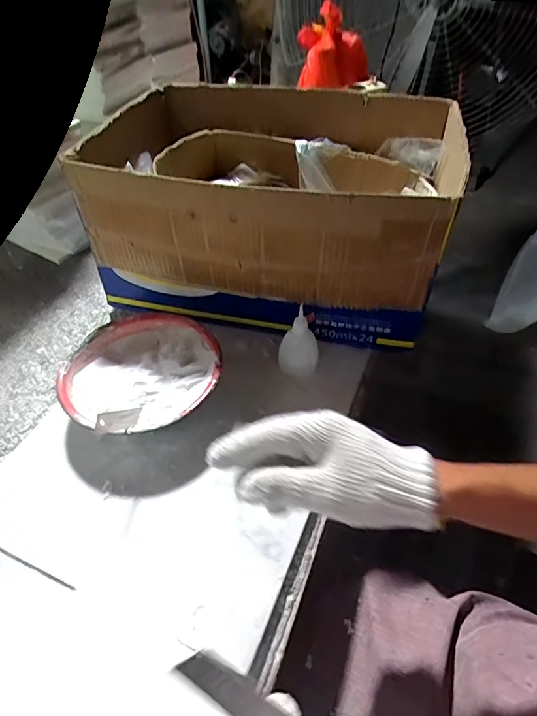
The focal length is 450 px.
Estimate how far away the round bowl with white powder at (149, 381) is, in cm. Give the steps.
Edges: (59, 373), (220, 373)
Real size: about 18.0 cm
Size in pixels = 220 - 59 = 161 px
Depth = focal length * real size / size in pixels = 450 * 18.0 / 161 = 50.3 cm
